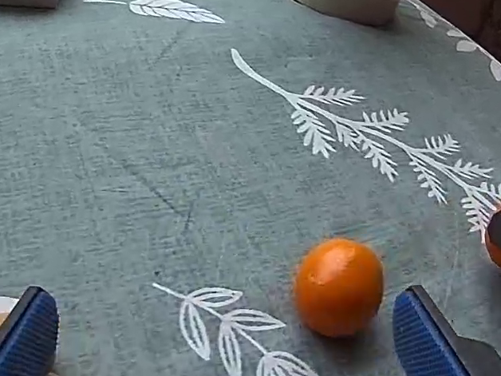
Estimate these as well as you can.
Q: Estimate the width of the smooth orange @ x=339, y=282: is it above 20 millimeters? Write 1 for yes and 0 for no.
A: 1
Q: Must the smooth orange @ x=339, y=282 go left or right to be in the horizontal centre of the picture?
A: left
